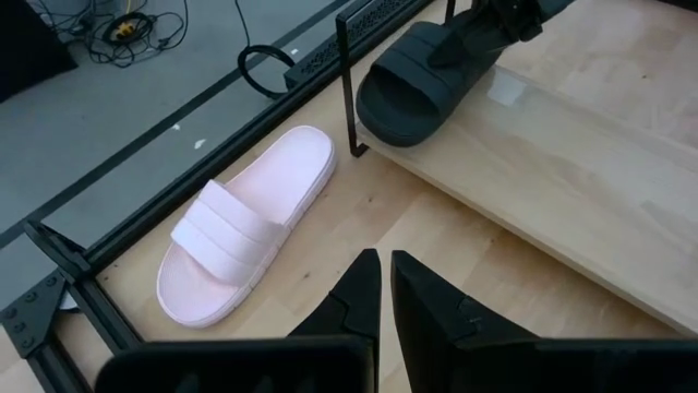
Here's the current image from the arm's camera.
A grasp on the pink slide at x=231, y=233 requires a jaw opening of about ninety-five millimetres.
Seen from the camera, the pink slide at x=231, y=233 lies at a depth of three hundred thirty-one millimetres.
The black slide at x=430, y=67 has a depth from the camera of three hundred forty-four millimetres.
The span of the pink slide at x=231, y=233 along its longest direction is two hundred forty-seven millimetres.
